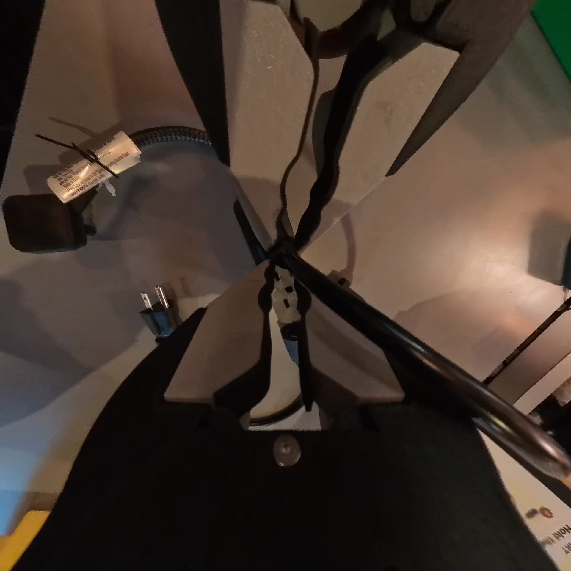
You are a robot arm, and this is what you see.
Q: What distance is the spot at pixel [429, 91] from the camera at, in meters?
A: Roughly 0.074 meters.
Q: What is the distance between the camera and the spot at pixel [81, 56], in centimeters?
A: Roughly 14.7 centimeters.
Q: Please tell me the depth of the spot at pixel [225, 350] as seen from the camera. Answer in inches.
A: Roughly 3.0 inches.
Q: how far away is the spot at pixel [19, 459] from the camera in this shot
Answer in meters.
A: Roughly 0.258 meters.
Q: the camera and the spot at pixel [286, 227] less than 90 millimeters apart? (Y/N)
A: N.
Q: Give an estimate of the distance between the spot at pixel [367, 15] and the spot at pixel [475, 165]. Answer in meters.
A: Roughly 0.215 meters.
